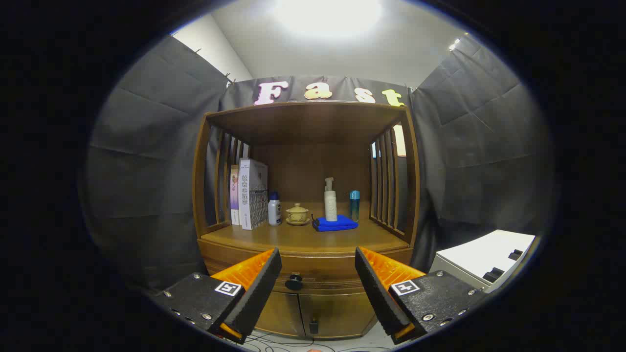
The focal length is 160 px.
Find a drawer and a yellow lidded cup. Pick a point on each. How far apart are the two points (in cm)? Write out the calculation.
Drawer: at (318, 274), depth ~ 29.3 cm
Yellow lidded cup: at (297, 214), depth ~ 52.9 cm
Offset in the image plane ~ 12.7 cm
Depth offset = 52.9 - 29.3 = 23.6 cm
Straight-line distance = sqrt(offset in the image plane**2 + depth offset**2) = sqrt(12.7**2 + 23.6**2) = 26.8 cm
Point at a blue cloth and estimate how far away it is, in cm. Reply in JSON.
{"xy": [334, 223], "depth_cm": 48.5}
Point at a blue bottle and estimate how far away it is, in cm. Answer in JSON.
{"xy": [354, 204], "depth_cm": 55.8}
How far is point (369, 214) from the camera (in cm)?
64.0
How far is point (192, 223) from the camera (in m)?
0.744
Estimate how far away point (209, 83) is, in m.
0.886
